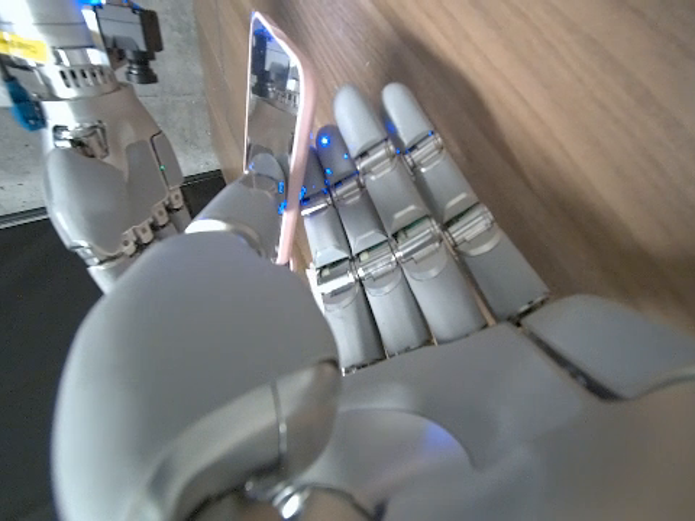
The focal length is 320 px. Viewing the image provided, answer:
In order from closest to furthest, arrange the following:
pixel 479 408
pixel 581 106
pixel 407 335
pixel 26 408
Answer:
pixel 479 408
pixel 407 335
pixel 581 106
pixel 26 408

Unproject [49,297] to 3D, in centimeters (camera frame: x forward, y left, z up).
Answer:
(70.6, 62.0, -7.2)

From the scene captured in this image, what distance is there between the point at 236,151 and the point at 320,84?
0.45 meters

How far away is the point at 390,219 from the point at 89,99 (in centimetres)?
24.2

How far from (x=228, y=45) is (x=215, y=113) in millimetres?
279

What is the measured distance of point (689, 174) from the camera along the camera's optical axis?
9.0 cm

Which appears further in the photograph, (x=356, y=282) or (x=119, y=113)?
(x=119, y=113)

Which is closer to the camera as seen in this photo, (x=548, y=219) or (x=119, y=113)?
(x=548, y=219)

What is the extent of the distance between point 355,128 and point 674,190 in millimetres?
101

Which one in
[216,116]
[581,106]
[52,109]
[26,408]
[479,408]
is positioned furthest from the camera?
[216,116]

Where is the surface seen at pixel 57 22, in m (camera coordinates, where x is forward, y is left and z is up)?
(0.203, 0.170, 0.129)

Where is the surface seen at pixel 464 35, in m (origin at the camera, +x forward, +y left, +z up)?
(0.148, -0.054, 0.095)

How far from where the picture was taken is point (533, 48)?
0.12 meters

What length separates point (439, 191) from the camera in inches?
4.02

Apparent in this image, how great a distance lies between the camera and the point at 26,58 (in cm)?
19.9

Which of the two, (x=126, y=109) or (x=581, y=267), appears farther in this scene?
(x=126, y=109)

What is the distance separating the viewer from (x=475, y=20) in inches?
5.57

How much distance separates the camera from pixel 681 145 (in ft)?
0.30

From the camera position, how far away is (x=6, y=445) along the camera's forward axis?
0.55m

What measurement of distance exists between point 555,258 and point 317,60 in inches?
9.52

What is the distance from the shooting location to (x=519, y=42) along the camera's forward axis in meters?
0.13

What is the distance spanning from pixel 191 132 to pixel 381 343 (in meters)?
0.97

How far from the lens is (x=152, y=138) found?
0.904 ft
